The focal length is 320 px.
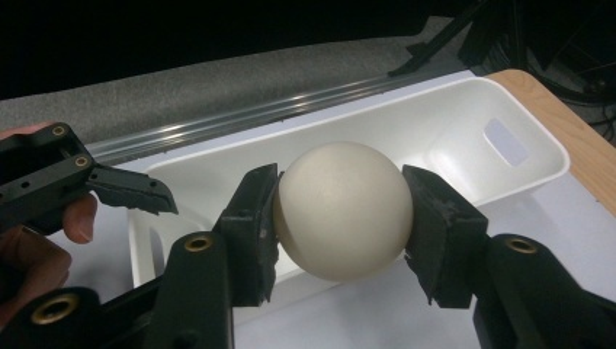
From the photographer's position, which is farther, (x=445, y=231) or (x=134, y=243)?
(x=134, y=243)

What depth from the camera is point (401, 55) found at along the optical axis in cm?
140.1

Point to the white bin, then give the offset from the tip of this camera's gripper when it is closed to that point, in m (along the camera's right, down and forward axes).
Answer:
(467,118), offset (0.132, -0.055, 0.165)

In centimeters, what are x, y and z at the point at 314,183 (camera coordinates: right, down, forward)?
(0.2, 0.3, 9.0)

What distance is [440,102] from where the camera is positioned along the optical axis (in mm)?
259

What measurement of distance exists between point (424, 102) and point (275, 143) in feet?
0.408

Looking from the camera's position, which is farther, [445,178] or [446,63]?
[446,63]

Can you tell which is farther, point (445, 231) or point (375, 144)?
point (375, 144)

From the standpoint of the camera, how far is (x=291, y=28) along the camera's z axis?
117.7 centimetres

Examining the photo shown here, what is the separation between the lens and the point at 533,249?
0.068 metres

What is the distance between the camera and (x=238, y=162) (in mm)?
225

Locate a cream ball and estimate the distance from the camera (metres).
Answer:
(345, 211), 0.084 metres

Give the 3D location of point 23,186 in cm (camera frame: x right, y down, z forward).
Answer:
(-12.9, 0.6, 14.3)

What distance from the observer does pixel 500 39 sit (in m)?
1.245

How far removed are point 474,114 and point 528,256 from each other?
236mm

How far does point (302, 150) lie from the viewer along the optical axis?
241 millimetres

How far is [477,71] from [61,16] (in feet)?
4.978

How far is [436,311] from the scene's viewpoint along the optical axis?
0.245 metres

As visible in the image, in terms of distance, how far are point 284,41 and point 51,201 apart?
1.189 meters
